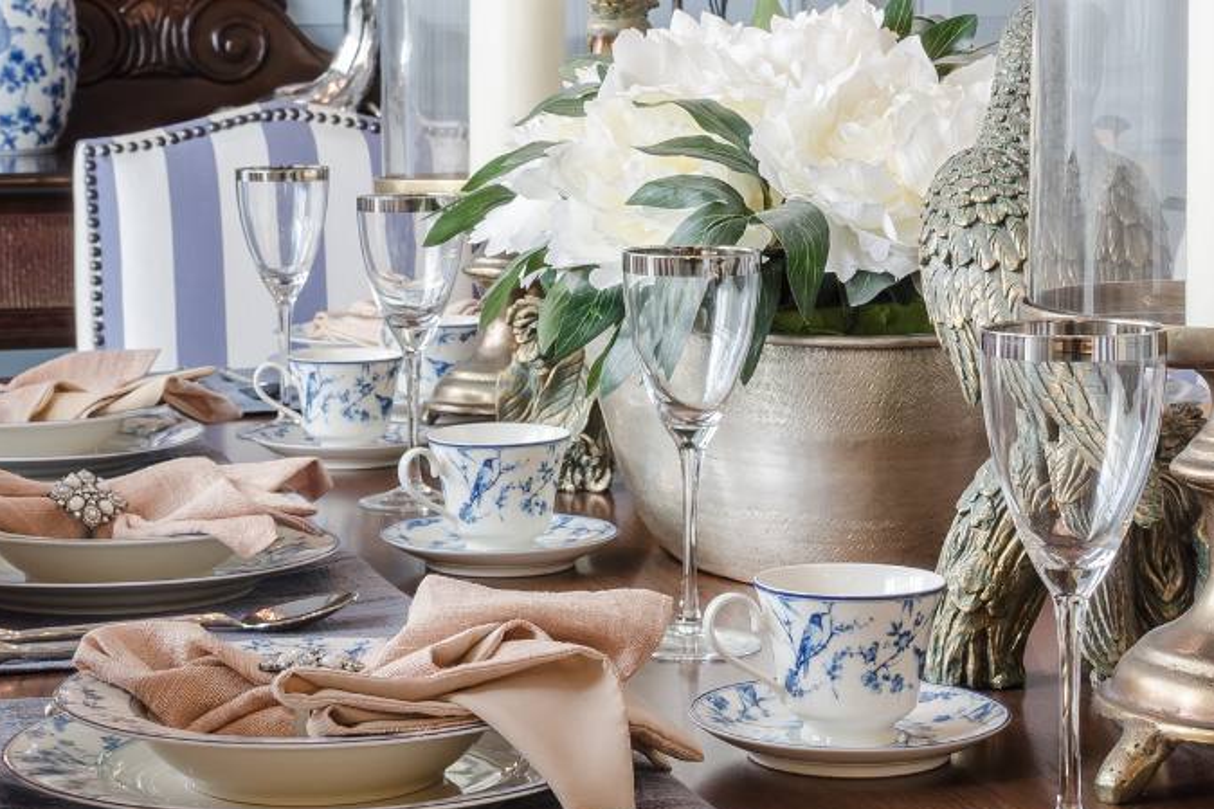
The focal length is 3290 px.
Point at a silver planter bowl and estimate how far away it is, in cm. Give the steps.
Pixel: (813, 458)
Endpoints: (629, 487), (982, 433)
Apparent span = sqrt((982 - 629)^2 + (487 - 433)^2) = 357 px
Physical span: about 20.8 cm
Depth = focal length * physical span / apparent span = 3290 * 20.8 / 357 = 191.7 cm
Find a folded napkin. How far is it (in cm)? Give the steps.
Pixel: (436, 683)
Endpoints: (74, 662), (696, 748)
Apparent span = sqrt((696 - 74)^2 + (748 - 662)^2) = 628 px
Physical span: about 29.2 cm
Depth = focal length * physical span / apparent span = 3290 * 29.2 / 628 = 153.0 cm
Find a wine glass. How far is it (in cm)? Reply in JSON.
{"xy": [1070, 530], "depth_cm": 141.8}
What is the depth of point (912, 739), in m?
1.58
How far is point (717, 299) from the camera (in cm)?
170.7
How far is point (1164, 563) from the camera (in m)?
1.66
